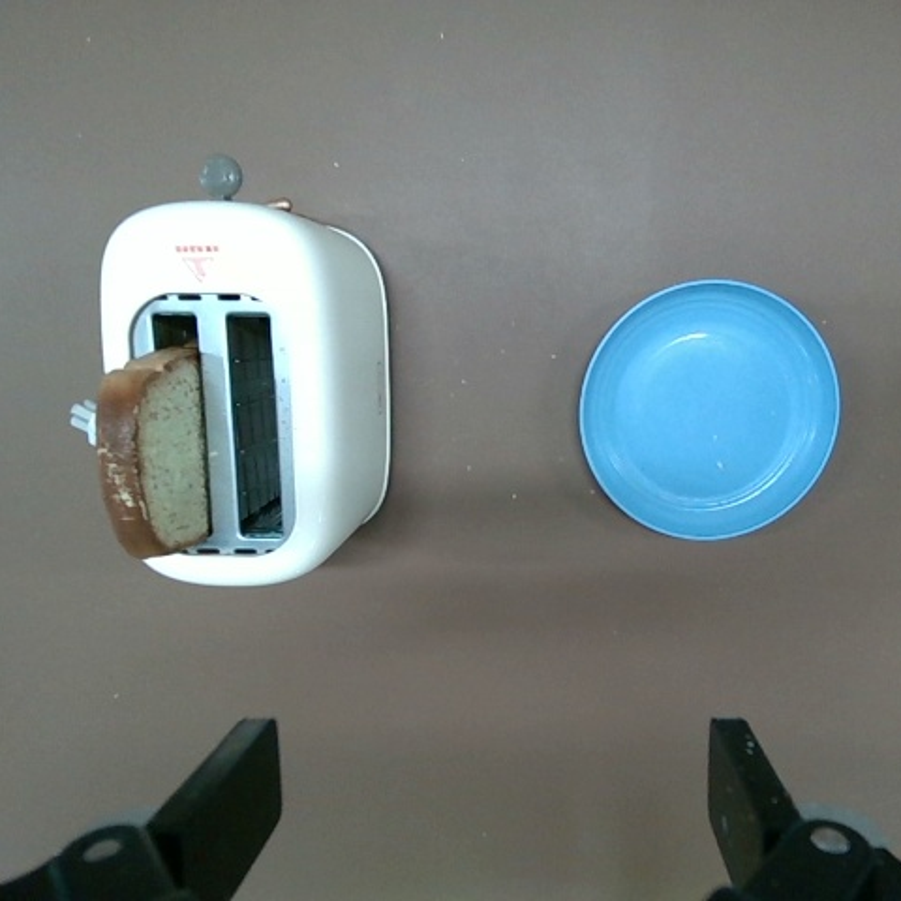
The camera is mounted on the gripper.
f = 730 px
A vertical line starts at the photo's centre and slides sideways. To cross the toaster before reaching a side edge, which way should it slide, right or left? Left
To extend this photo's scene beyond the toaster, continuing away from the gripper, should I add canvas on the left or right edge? Left
